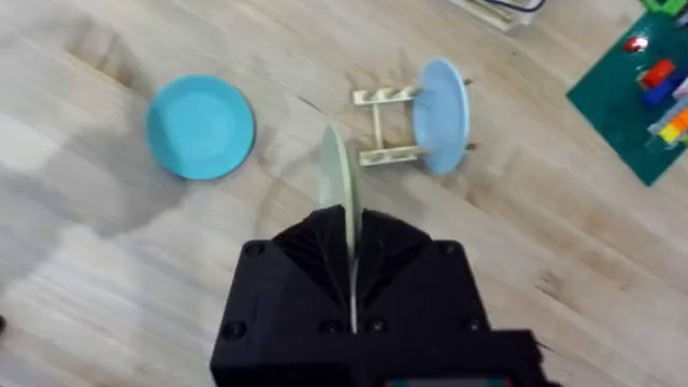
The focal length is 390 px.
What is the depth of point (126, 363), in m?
0.447
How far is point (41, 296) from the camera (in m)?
0.434
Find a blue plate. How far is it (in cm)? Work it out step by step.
Position in the image: (199, 122)
Edge pixels: (146, 127), (254, 127)
Size in the image = 254 - 146 = 108 px
Real size ~ 11.5 cm
Distance = focal length * real size / size in the image = 390 * 11.5 / 108 = 41.5 cm
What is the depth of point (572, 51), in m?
0.470
